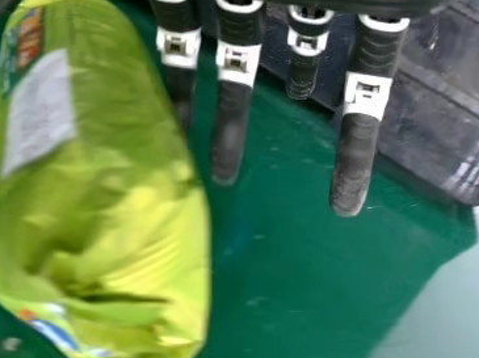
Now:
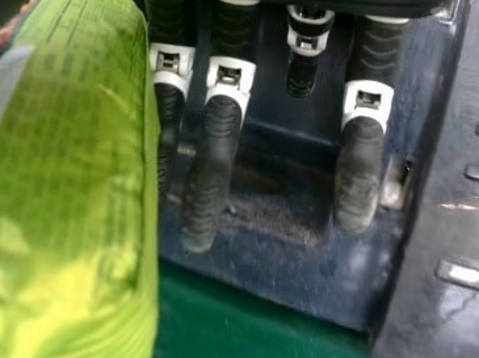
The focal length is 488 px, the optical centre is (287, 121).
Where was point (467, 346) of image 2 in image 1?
[405, 128]
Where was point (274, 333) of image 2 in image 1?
[268, 96]
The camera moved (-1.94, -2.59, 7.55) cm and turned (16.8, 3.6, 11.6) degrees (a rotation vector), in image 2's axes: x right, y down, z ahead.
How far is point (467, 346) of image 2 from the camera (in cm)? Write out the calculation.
Same point in image 1: (405, 128)
Lens distortion: too large to triangulate
Depth by eye ≈ 18.6 cm
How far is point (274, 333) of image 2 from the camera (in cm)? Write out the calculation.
Same point in image 1: (268, 96)
Lens distortion: too large to triangulate
Depth by eye ≈ 23.0 cm
